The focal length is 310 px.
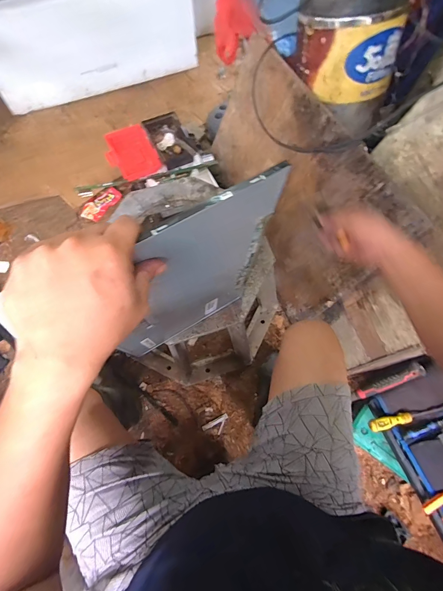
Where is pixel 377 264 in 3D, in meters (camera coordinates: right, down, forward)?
(0.241, -0.048, 0.486)

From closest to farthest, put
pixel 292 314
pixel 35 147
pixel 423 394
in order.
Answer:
pixel 423 394, pixel 292 314, pixel 35 147

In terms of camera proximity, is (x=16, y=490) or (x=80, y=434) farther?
(x=80, y=434)

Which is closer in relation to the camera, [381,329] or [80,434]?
[80,434]

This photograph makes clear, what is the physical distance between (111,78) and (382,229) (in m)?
1.308

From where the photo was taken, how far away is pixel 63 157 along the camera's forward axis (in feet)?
3.955

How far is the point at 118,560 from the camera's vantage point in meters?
0.417

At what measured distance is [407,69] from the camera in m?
0.745

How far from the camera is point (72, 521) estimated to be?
0.431m

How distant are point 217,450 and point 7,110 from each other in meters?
1.509

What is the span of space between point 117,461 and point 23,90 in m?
1.411

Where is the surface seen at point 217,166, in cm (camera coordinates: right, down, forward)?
(-1.6, -46.5, 113.3)

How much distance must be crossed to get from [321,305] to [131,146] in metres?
0.809

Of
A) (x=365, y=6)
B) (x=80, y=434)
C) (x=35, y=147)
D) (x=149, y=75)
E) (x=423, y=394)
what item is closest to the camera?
(x=80, y=434)

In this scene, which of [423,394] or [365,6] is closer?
[365,6]

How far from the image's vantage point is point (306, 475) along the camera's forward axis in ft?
1.539

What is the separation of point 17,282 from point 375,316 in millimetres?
772

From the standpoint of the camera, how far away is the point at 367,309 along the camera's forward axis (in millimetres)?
802

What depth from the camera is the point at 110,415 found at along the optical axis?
0.546 metres

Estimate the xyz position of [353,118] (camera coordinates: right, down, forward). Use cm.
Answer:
(33.9, -45.4, 80.8)

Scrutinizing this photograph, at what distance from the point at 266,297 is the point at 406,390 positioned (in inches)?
17.38

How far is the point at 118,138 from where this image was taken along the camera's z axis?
1069 millimetres

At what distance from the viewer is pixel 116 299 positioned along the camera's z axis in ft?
0.730
